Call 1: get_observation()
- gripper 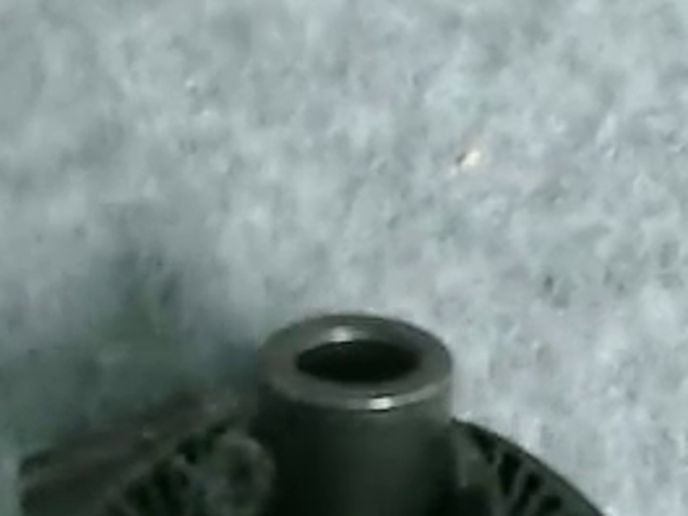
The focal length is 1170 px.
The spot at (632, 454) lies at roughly 16 cm from the camera.
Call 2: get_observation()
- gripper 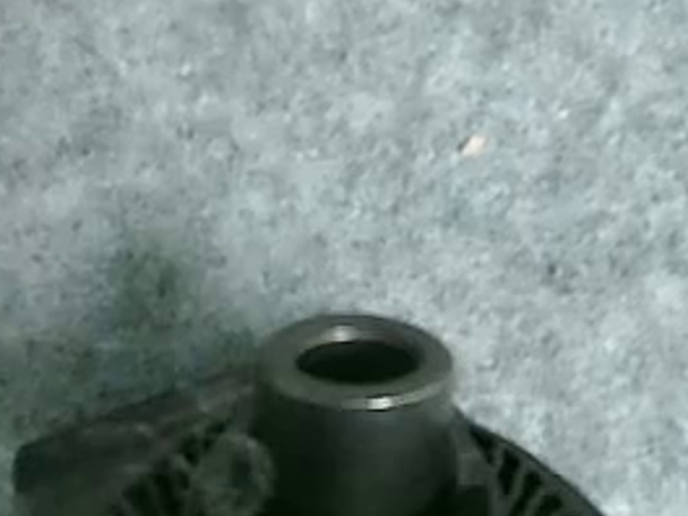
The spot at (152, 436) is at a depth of 14 cm.
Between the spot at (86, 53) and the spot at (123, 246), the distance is 3 cm.
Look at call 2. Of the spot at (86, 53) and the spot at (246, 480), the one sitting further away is the spot at (86, 53).
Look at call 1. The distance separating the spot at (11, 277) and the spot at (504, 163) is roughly 7 cm.
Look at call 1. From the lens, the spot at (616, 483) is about 16 cm away.
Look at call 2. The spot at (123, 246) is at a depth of 16 cm.
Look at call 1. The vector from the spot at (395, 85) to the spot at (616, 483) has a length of 6 cm.
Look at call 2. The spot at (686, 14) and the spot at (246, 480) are 10 cm apart.
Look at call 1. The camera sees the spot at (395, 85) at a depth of 17 cm.
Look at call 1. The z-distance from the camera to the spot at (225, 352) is 16 cm.
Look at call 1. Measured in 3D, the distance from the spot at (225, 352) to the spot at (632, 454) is 6 cm.
